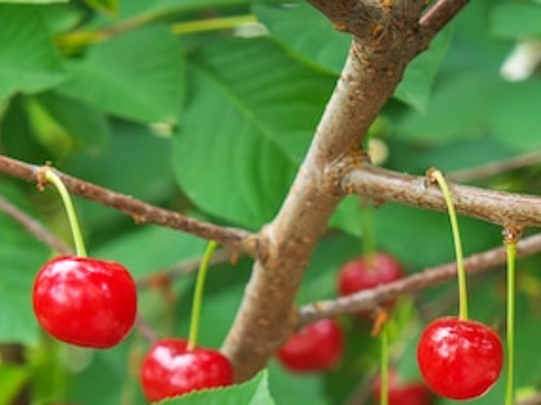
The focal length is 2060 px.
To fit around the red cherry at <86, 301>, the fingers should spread 0.8 in.
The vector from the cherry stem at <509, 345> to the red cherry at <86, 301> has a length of 3.4 in.
